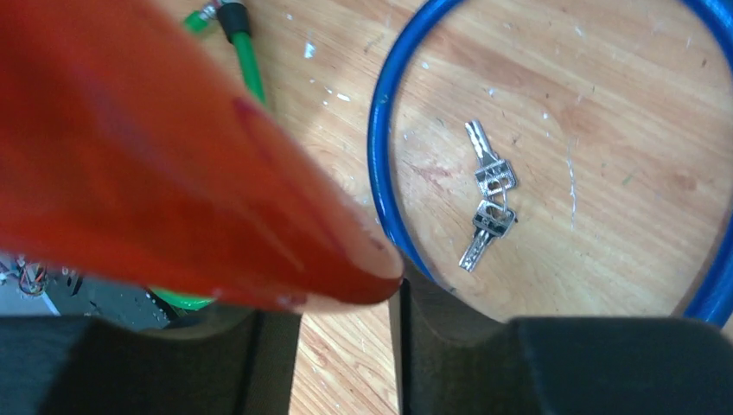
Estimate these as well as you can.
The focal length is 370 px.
- How far should the end effector advance along its axis to be level with the thin key seen at (481, 237)?
- 1.3 inches.
- Which way to the thin key seen at (481, 237) from the tool tip, left or right?
- Right.
